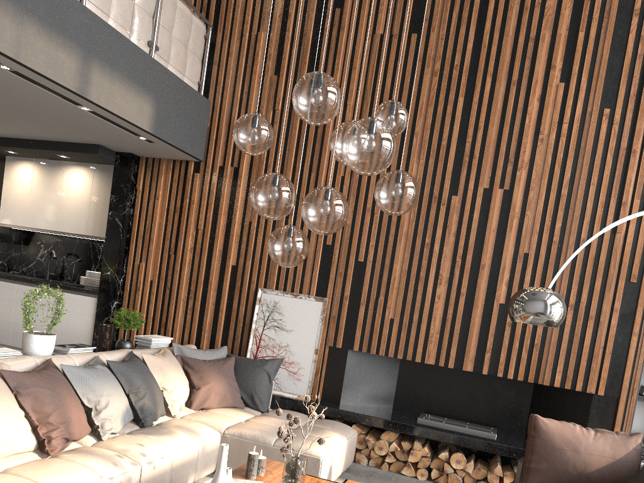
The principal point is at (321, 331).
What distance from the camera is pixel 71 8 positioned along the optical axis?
3789mm

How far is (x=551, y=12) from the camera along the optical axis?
4.63m

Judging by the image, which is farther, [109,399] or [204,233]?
[204,233]

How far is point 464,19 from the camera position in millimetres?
4834

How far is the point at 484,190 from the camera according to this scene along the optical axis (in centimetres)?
483

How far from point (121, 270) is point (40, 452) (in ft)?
10.5

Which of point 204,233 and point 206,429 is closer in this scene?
point 206,429

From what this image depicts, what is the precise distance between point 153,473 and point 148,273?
3038 millimetres

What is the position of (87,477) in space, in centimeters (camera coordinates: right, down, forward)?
(-122, 76, 285)

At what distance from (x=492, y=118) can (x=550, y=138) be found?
518 millimetres

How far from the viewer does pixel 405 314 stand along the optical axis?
504 centimetres

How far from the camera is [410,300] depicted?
5025mm

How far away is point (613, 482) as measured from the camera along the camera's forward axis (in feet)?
11.8

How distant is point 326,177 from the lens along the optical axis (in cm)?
526

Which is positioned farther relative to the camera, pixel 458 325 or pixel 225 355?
pixel 225 355

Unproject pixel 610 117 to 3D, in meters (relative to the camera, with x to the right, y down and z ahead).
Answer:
(2.37, -1.75, 4.51)

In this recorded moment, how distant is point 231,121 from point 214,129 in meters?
0.20

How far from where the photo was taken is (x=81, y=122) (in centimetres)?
482

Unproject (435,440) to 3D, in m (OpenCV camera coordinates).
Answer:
(0.99, 0.96, 4.82)

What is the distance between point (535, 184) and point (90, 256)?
506 cm

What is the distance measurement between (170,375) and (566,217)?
138 inches

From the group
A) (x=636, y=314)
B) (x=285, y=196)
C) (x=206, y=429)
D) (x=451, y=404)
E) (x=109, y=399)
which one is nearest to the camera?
(x=285, y=196)

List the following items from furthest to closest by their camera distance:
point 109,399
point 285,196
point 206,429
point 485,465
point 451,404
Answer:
point 451,404, point 485,465, point 206,429, point 109,399, point 285,196
